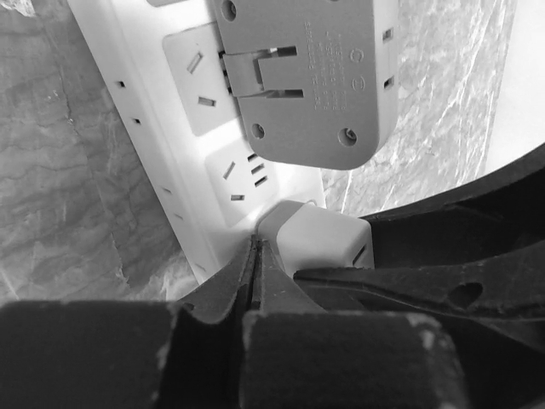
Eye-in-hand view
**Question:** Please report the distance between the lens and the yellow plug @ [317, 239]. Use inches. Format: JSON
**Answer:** {"value_in": 5.2}

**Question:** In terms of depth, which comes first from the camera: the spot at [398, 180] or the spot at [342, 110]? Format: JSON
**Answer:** {"value": "spot at [342, 110]"}

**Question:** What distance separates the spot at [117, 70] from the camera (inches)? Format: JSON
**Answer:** {"value_in": 4.3}

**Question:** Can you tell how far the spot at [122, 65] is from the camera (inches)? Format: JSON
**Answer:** {"value_in": 4.1}

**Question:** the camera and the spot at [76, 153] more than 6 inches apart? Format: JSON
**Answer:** {"value": false}

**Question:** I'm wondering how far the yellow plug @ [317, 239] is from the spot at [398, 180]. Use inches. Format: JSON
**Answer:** {"value_in": 8.8}

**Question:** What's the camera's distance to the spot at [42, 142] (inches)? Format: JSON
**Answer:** {"value_in": 4.4}

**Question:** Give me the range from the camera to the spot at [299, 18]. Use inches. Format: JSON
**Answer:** {"value_in": 3.8}

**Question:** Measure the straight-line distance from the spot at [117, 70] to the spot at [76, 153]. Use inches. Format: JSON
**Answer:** {"value_in": 1.4}

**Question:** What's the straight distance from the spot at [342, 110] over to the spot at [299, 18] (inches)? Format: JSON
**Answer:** {"value_in": 1.1}

